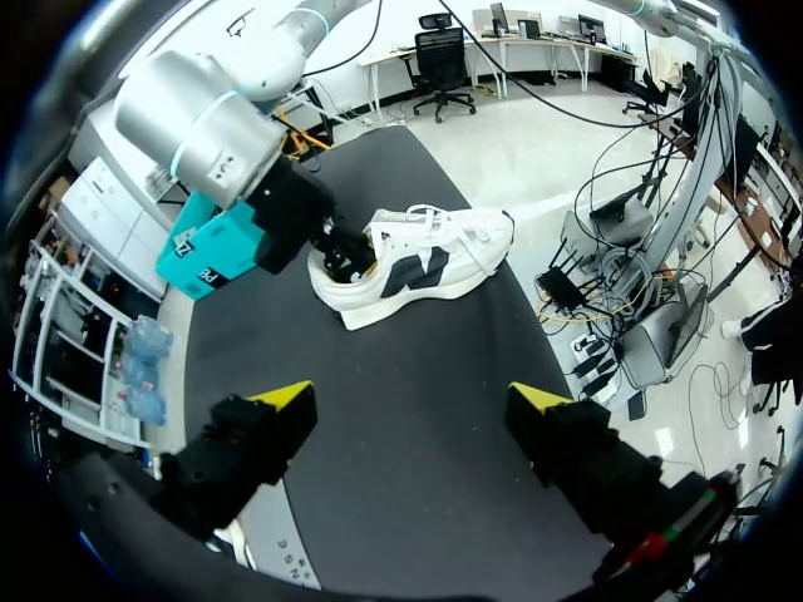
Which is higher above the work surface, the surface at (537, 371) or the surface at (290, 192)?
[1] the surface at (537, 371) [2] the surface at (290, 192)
2

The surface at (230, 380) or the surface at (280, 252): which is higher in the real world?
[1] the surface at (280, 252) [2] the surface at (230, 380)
1

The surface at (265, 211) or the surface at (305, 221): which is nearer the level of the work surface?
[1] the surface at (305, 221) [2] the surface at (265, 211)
1

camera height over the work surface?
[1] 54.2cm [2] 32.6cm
2

